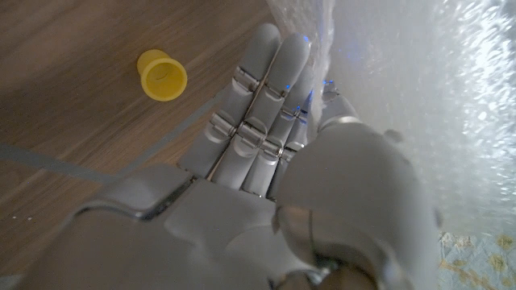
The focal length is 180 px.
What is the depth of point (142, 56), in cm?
21.9
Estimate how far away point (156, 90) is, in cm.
24.0
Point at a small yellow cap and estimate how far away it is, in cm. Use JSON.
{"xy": [162, 72], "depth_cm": 25.0}
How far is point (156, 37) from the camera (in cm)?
22.3
